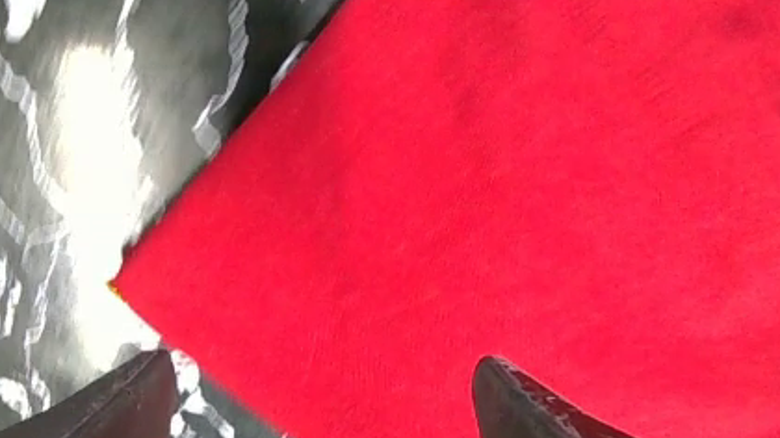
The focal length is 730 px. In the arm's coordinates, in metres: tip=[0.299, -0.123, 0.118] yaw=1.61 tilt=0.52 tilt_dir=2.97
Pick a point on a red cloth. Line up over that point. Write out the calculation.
Red cloth: at (600, 143)
Going straight down, the gripper lands at: (292, 235)
Error right in the image ≈ 0.101 m
Error up in the image ≈ 0.030 m
Image right, in the arm's axes = (cos(yaw), sin(yaw)) = (cos(1.61), sin(1.61)) = (-0.039, 0.999)
Image up, in the arm's axes = (-sin(yaw), cos(yaw)) = (-0.999, -0.039)
Move = error right * image right + error up * image up = 0.101 * (-0.039, 0.999) + 0.030 * (-0.999, -0.039) = (-0.034, 0.100) m
Goal = tip + move = (0.299, -0.123) + (-0.034, 0.100) = (0.265, -0.023) m
Distance to move = sqrt((-0.034)^2 + 0.100^2) = 0.106 m
Lined up before the move (within 0.02 m)? 0.106 >= 0.02, so no
